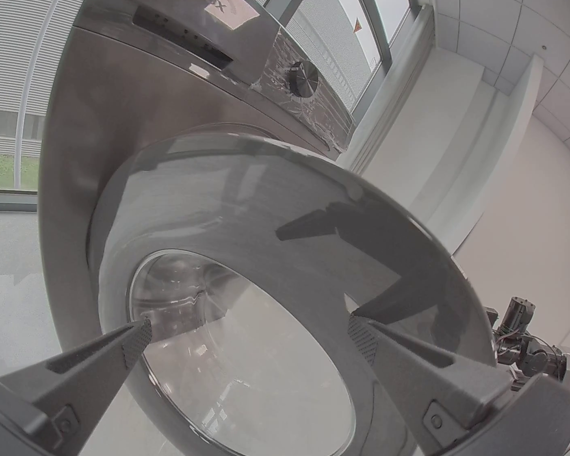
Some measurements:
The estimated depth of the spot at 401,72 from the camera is 1.68 m.
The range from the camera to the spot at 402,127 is 2.23 m.
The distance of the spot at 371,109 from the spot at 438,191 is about 1.17 m.
